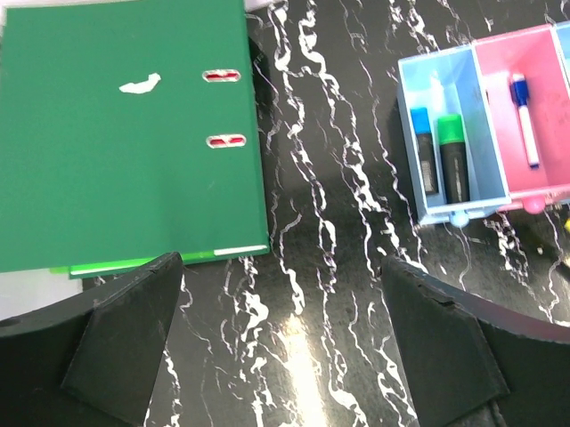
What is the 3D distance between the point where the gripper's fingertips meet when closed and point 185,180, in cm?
24.6

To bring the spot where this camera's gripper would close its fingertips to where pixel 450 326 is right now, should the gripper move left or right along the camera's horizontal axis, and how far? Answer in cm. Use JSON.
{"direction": "right", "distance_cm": 4.5}

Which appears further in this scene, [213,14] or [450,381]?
[213,14]

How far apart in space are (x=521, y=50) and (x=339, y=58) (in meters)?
0.205

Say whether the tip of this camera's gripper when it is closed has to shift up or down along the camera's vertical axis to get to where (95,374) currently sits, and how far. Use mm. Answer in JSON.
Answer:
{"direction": "down", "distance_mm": 19}

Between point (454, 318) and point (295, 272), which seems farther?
point (295, 272)

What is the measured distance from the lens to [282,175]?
0.444m

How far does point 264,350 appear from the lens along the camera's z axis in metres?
0.409

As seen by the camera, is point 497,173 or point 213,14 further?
point 213,14

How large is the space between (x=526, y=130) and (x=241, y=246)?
34.1 centimetres

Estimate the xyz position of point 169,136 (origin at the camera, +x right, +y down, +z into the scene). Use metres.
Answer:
(-0.126, -0.087, 0.375)

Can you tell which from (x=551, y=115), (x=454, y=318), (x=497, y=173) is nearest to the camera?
(x=454, y=318)

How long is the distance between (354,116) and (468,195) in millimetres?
165

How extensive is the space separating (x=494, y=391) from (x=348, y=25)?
0.493m

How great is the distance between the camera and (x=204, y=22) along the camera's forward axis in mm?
407

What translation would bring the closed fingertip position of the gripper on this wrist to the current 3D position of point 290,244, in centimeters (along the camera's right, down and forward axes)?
(0.7, 1.4, 27.7)

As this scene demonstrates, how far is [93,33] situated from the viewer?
1.313ft

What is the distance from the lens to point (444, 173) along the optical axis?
39.3 centimetres

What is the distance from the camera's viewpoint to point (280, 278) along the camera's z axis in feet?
1.383

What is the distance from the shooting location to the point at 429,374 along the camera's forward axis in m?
0.102

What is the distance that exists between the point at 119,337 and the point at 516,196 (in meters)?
0.359

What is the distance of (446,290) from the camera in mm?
103

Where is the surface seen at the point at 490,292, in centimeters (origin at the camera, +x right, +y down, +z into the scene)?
(22.2, 8.2, 37.5)

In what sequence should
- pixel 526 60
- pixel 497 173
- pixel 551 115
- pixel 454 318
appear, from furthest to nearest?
pixel 526 60
pixel 551 115
pixel 497 173
pixel 454 318

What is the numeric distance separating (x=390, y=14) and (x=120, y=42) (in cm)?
34.1

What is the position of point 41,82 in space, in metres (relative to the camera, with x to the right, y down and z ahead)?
(-0.274, -0.151, 0.384)

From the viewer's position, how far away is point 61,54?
1.287ft
